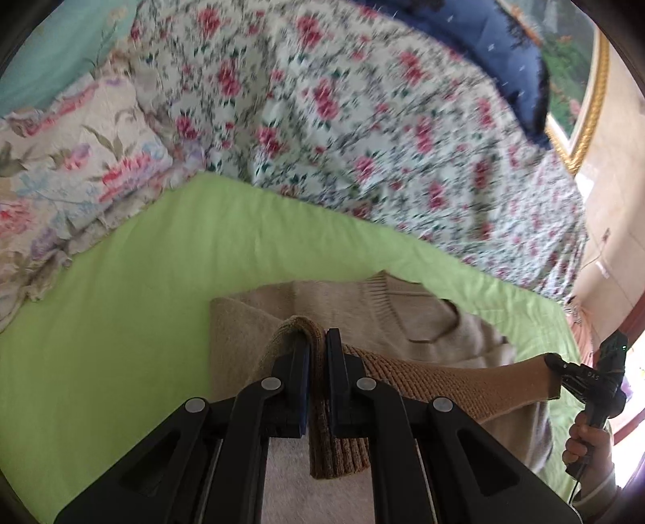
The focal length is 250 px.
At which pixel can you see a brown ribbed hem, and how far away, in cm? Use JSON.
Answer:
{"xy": [444, 383], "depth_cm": 12.7}

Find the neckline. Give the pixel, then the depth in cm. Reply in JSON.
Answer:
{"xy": [403, 298], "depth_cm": 30.1}

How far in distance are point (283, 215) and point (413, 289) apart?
0.675 ft

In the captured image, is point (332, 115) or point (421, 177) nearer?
point (332, 115)

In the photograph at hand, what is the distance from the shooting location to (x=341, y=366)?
3.45 inches

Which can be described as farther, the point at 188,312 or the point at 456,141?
the point at 456,141

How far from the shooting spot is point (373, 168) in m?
0.348

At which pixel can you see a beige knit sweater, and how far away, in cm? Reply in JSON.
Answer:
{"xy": [355, 306], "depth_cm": 26.7}

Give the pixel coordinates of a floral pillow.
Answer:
(69,169)

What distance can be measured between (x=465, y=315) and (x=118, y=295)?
1.451 feet

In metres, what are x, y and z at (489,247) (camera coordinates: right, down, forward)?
(0.383, -0.051, 0.455)

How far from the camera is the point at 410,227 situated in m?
0.432

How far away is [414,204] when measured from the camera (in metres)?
0.399

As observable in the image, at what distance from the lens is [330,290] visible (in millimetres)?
260

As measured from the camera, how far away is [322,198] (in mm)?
395

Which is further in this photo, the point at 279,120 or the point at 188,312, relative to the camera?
the point at 279,120

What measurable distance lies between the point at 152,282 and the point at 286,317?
0.465 feet

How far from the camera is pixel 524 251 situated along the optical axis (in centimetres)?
48.1

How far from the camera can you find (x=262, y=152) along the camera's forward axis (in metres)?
0.336

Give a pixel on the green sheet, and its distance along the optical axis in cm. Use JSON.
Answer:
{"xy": [121, 323], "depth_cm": 17.6}

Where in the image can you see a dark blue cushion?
(484, 53)

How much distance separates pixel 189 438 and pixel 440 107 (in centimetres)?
42.3

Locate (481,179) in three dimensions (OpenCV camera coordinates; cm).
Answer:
(29.4, -16.2, 35.1)
